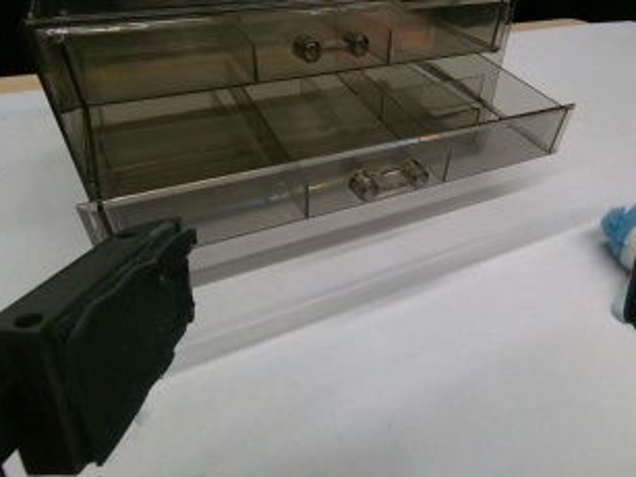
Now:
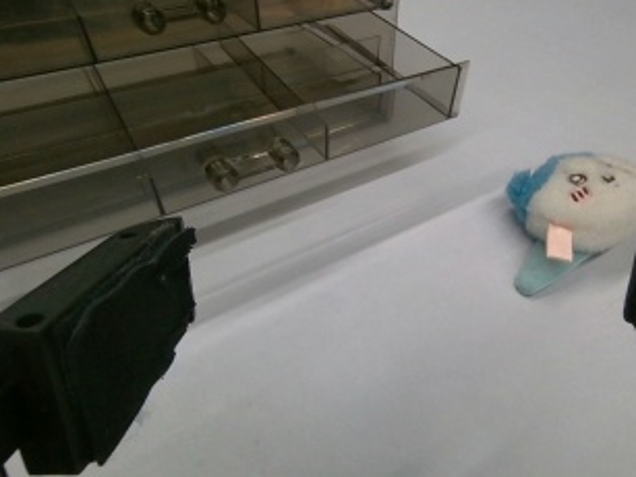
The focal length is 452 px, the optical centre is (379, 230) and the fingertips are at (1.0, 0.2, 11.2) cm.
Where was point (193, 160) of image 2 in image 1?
[339, 172]
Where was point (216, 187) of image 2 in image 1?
[359, 197]
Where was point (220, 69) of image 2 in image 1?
[333, 98]
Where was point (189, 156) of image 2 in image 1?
[335, 168]
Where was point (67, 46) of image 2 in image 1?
[231, 69]
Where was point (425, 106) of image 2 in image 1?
[526, 142]
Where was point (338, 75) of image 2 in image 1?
[436, 109]
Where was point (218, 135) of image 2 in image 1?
[367, 152]
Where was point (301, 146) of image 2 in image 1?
[426, 167]
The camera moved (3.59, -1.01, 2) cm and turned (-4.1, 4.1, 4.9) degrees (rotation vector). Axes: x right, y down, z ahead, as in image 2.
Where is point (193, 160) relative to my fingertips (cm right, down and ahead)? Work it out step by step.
Same point in image 1: (339, 172)
Lens distortion: small
Without the rotation = (339, 172) rotated by (4.1, -4.1, -4.9) degrees = (299, 143)
Shift in x = 299 - 193 = 106 px
Pixels from centre = 299 - 379 = -80 px
Depth = (focal length * move right - pixels from centre * move ahead) / shift = (452 * 3.59 - (-80) * 2) / 106 = (1622.68 - (-160)) / 106 = 1782.68 / 106 = 16.8 cm
Right of the camera = (x - centre x) * depth / focal length = (193 - 379) * 16.8 / 452 = -6.9 cm
Down from the camera = (y - centre y) * depth / focal length = (160 - 230) * 16.8 / 452 = -2.6 cm
Offset = (right, down, depth) - fingertips = (-6.9, -2.6, 16.8) - (1.0, 0.2, 11.2) = (-7.9, -2.8, 5.6) cm
Is that point where the fingertips would close? no
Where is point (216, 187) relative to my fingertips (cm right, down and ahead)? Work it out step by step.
Same point in image 1: (359, 197)
Lens distortion: small
Without the rotation = (359, 197) rotated by (4.1, -4.1, -4.9) degrees = (322, 167)
Shift in x = 322 - 216 = 106 px
Pixels from centre = 322 - 379 = -57 px
Depth = (focal length * move right - pixels from centre * move ahead) / shift = (452 * 3.59 - (-57) * 2) / 106 = (1622.68 - (-114)) / 106 = 1736.68 / 106 = 16.4 cm
Right of the camera = (x - centre x) * depth / focal length = (216 - 379) * 16.4 / 452 = -5.9 cm
Down from the camera = (y - centre y) * depth / focal length = (187 - 230) * 16.4 / 452 = -1.6 cm
Offset = (right, down, depth) - fingertips = (-5.9, -1.6, 16.4) - (1.0, 0.2, 11.2) = (-6.9, -1.8, 5.2) cm
Is that point where the fingertips would close? no
